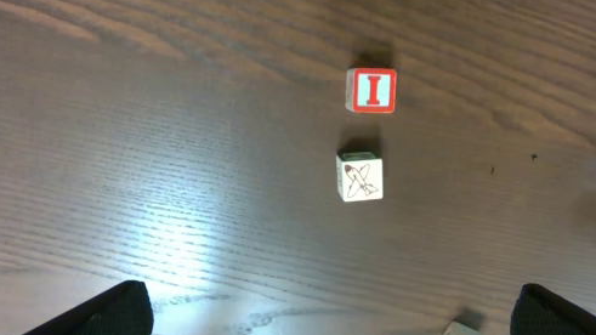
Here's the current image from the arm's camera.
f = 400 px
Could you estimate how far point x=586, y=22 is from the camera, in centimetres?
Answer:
Somewhere near 29.4 centimetres.
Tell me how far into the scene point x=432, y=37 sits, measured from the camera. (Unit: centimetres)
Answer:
It's 29.2 centimetres away.
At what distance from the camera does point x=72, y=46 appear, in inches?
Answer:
Maybe 11.2 inches.
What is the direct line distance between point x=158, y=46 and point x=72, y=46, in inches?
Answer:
Somewhere around 2.3 inches.
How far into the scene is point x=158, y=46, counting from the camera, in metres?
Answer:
Point x=158, y=46 sits about 0.286 metres away.
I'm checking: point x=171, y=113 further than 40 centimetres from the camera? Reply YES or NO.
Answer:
NO
